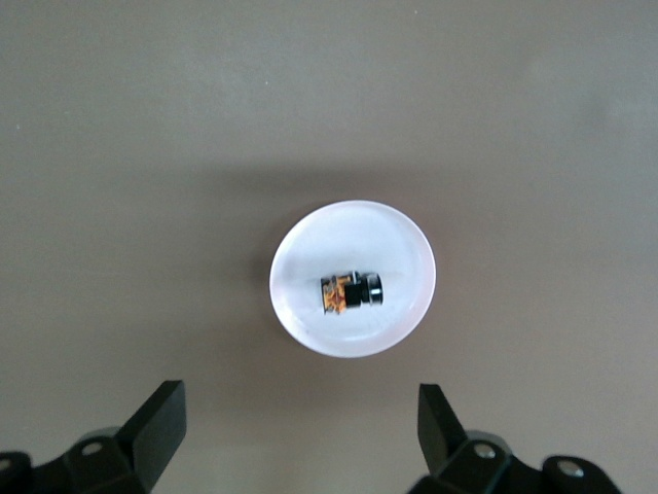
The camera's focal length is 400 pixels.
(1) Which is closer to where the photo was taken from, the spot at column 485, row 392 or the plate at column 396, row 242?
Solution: plate at column 396, row 242
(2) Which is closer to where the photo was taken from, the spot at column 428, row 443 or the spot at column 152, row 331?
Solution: spot at column 428, row 443
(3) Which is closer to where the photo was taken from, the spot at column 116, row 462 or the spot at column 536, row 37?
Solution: spot at column 116, row 462
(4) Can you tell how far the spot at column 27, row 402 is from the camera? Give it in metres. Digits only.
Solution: 0.466
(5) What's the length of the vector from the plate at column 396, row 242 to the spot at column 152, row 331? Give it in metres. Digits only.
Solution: 0.298
